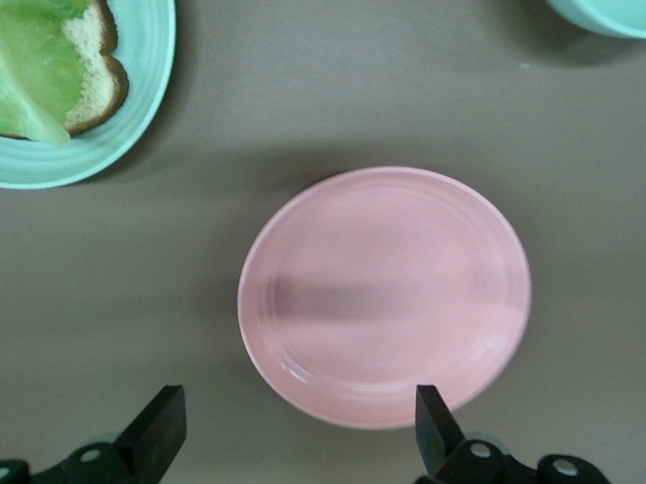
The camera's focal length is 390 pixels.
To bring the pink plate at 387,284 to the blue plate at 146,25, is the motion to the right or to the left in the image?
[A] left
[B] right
A
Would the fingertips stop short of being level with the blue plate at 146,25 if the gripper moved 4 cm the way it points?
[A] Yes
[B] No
A
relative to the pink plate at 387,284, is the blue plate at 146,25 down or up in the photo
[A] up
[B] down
A
